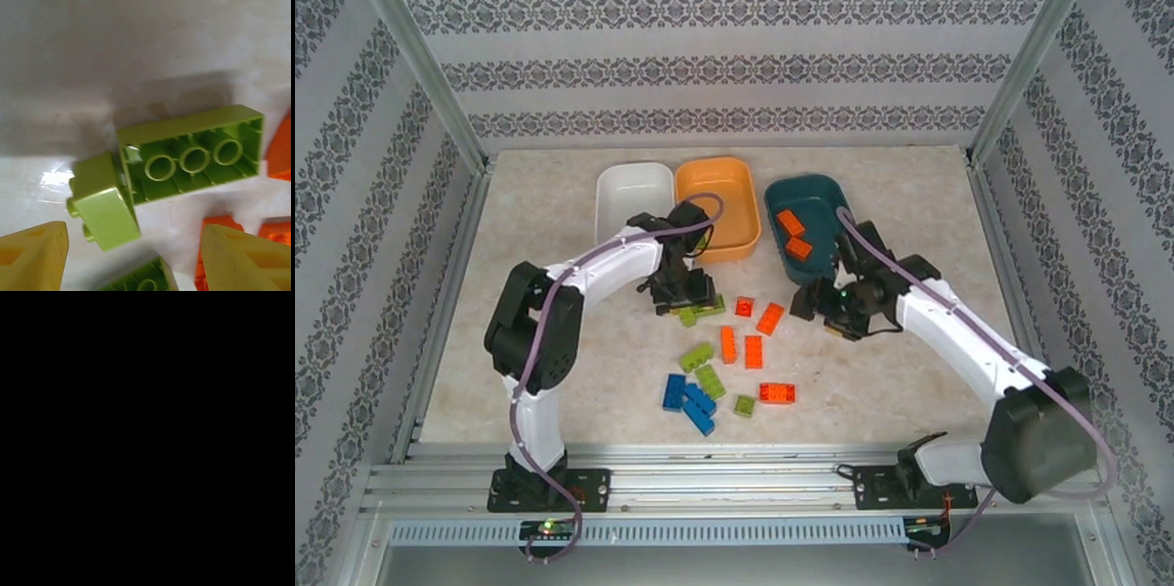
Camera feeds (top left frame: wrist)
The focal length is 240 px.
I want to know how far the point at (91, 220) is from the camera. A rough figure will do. 0.10 metres
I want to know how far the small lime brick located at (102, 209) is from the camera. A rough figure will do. 0.10 metres
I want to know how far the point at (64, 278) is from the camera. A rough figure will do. 0.15 metres
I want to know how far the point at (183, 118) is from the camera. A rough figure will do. 0.12 metres
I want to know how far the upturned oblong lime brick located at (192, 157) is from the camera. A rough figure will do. 0.11 metres
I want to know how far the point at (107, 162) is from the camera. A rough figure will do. 0.11 metres
